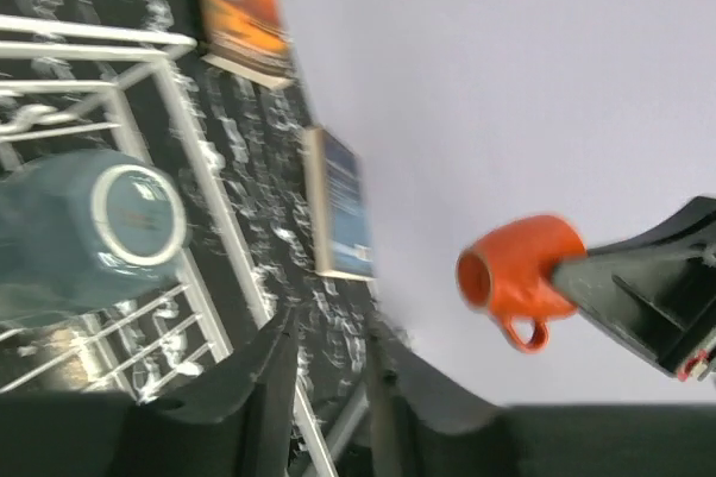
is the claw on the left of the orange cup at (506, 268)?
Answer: Yes.
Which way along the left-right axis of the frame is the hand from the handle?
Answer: Left.
